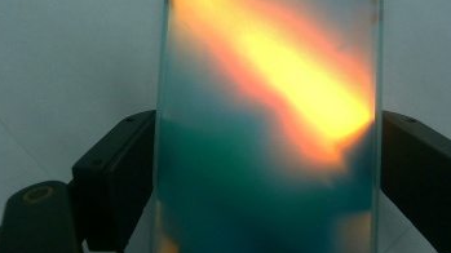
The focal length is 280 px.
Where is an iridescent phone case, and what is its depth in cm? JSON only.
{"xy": [268, 107], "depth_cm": 8.5}
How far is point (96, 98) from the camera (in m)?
0.106
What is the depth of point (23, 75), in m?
0.107
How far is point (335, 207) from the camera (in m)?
0.084
